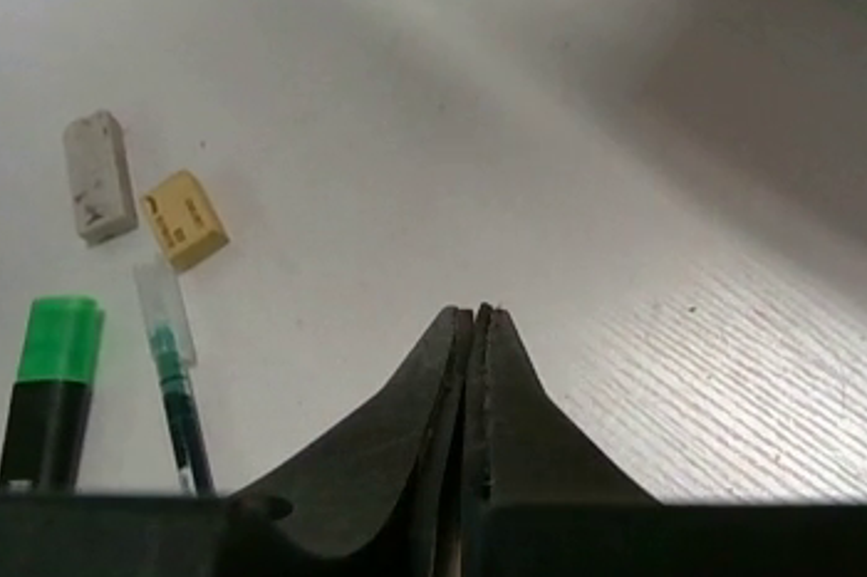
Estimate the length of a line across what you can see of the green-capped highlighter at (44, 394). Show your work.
True size ~ 2.7 cm
Edge pixels: (13, 389), (91, 402)
Size in the image = sqrt((91 - 13)**2 + (402 - 389)**2) = 79 px
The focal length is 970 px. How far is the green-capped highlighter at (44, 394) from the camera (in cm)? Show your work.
Depth = focal length * true size / size in the image = 970 * 2.7 / 79 = 33.2 cm
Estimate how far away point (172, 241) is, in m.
0.361
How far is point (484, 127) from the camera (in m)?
0.366
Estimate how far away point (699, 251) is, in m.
0.326
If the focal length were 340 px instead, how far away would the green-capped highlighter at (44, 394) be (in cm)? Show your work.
Depth = focal length * true size / size in the image = 340 * 2.7 / 79 = 11.6 cm
